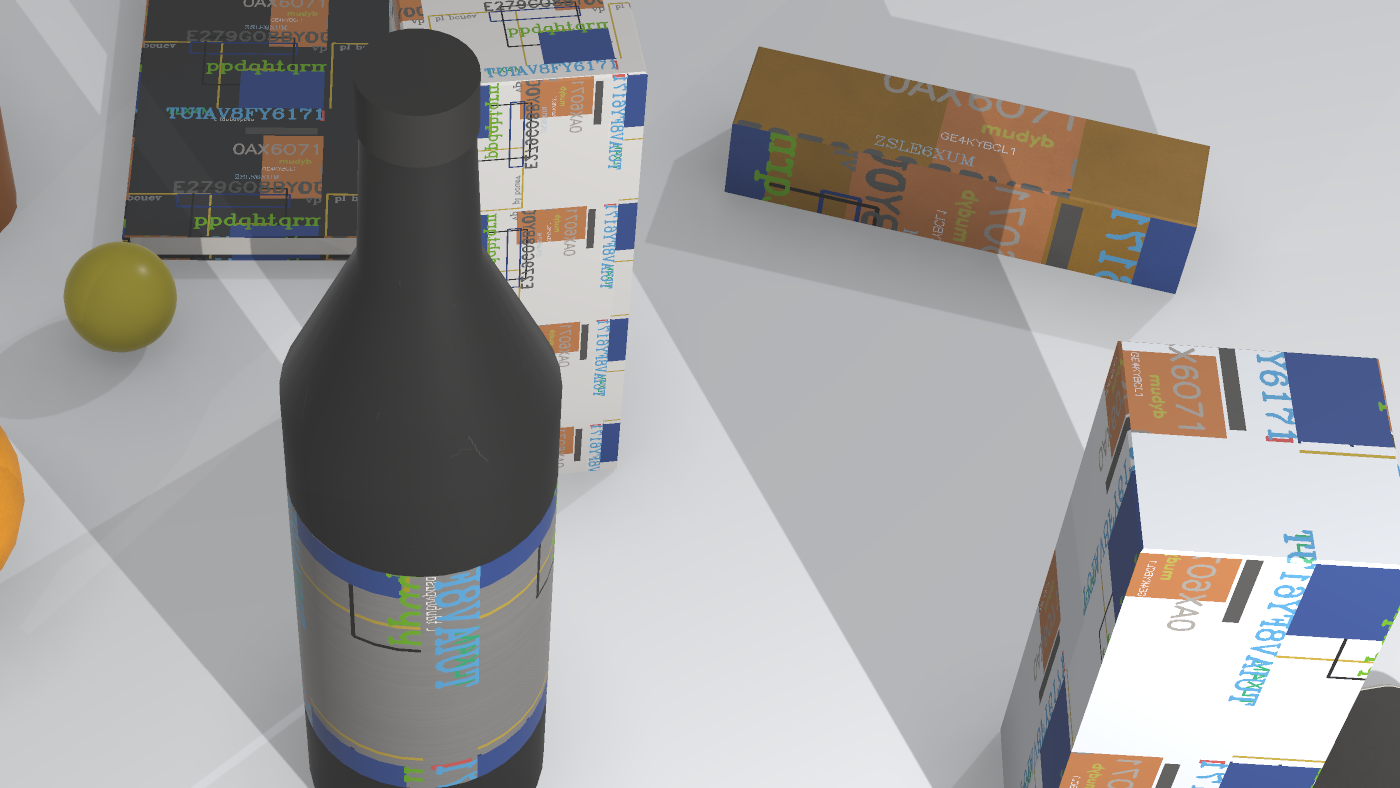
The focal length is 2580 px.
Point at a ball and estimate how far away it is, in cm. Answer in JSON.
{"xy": [120, 297], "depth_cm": 90.7}
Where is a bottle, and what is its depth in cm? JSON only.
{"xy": [422, 460], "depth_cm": 66.7}
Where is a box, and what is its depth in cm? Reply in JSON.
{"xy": [967, 169], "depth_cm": 97.3}
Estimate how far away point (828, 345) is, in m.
0.963
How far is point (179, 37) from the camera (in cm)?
102.4
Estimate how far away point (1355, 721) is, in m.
0.862
